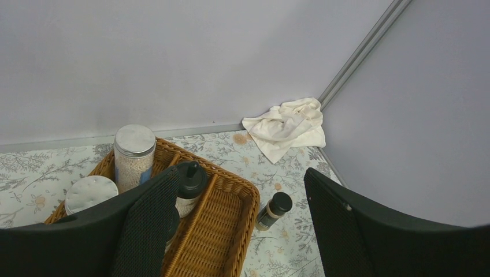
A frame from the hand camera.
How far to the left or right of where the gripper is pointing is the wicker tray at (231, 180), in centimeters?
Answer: 2.9 centimeters to the left
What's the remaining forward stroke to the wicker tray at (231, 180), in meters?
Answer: 0.189 meters
